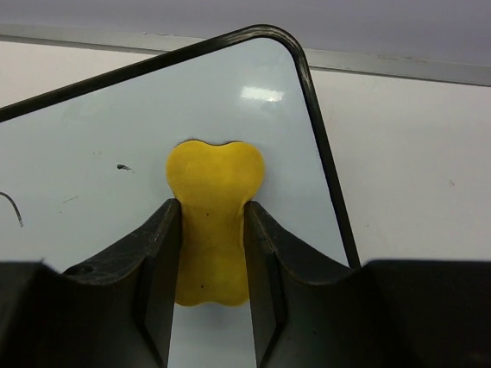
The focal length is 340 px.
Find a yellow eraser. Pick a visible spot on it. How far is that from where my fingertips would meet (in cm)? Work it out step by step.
Where the fingertips would meet: at (206, 202), depth: about 14.9 cm
Yellow eraser: at (213, 178), depth: about 13.8 cm
Forward = object depth - fingertip depth = 13.8 - 14.9 = -1.1 cm
Right of the fingertips: about 0.3 cm
Down from the fingertips: about -1.1 cm
Distance = sqrt(forward^2 + right^2 + down^2) = sqrt((-1.1)^2 + 0.3^2 + (-1.1)^2) = 1.6 cm
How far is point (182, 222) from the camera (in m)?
0.14
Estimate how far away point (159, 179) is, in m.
0.15
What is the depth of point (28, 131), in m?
0.14
